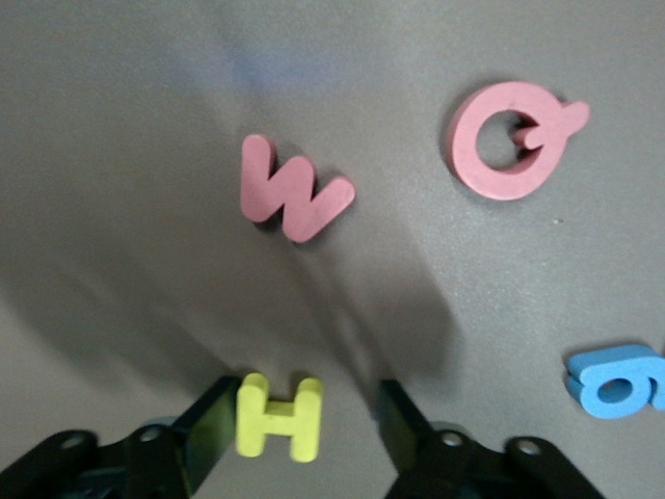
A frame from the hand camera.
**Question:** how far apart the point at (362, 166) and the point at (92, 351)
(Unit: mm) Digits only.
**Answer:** 116

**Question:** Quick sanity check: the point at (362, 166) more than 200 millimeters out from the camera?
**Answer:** No.

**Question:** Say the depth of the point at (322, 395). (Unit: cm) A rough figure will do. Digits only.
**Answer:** 15

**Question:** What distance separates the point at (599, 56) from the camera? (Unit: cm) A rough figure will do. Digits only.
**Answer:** 11

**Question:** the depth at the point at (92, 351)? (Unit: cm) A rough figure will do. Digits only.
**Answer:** 14

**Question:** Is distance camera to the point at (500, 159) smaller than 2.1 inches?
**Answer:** No.

